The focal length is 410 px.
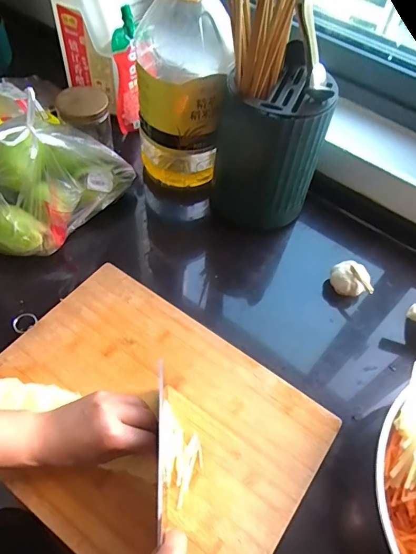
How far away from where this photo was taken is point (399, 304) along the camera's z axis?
0.64 meters

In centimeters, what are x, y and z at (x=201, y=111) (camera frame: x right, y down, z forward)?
(-0.9, -24.0, 60.2)

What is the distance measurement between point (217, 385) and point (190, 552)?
171 mm

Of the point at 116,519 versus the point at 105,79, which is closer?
the point at 116,519

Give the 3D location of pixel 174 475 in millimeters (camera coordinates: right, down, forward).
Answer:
(-35, 209, 436)

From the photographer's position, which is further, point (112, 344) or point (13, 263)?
point (13, 263)

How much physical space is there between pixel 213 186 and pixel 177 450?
432 mm

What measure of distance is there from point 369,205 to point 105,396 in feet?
1.69

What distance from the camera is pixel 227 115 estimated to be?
0.60 metres

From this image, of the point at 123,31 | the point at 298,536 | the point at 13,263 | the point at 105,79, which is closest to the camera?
the point at 298,536

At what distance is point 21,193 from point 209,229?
0.31m

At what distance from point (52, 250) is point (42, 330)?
0.415 feet

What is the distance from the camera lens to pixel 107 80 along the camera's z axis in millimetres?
751

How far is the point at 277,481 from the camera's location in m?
0.45

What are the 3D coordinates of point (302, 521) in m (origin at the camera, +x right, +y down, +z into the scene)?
(0.108, 0.279, 0.474)

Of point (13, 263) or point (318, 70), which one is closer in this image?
point (318, 70)

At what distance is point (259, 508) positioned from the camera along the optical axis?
429mm

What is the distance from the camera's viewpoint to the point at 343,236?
0.70 metres

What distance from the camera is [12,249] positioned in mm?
564

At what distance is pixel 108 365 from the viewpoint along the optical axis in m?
0.50

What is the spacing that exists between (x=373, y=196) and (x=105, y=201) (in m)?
0.42

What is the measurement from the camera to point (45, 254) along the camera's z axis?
0.58 meters

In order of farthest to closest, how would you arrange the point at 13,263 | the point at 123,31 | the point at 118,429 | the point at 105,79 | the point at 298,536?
the point at 13,263, the point at 105,79, the point at 123,31, the point at 298,536, the point at 118,429
